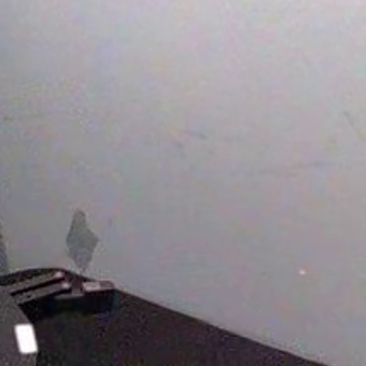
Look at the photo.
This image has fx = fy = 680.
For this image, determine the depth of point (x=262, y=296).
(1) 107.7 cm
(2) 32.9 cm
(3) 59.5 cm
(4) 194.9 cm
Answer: 3
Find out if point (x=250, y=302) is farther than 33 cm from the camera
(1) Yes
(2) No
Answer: 1
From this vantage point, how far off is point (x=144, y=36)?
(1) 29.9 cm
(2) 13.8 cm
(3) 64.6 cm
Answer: 3
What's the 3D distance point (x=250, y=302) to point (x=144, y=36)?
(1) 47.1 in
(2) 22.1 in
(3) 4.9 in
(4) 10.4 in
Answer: 4
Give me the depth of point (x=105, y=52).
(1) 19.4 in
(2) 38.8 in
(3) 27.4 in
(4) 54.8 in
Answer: 3
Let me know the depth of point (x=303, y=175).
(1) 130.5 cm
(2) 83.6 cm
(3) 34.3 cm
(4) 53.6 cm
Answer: 4
